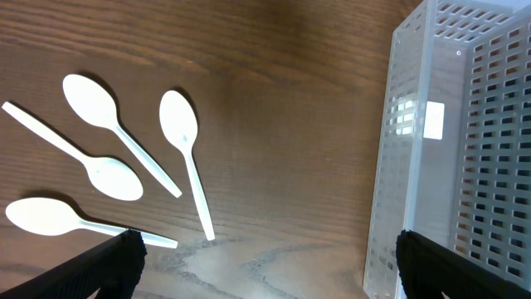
[request] Lateral shift needed to align the end effector with the white plastic spoon @ (91, 100)? Roughly is fine.
[reply] Left: 188 mm.
[request] Is the gripper going to be short of the white plastic spoon @ (91, 100) even after moving 400 mm in the direction it points? Return a boolean.
[reply] False
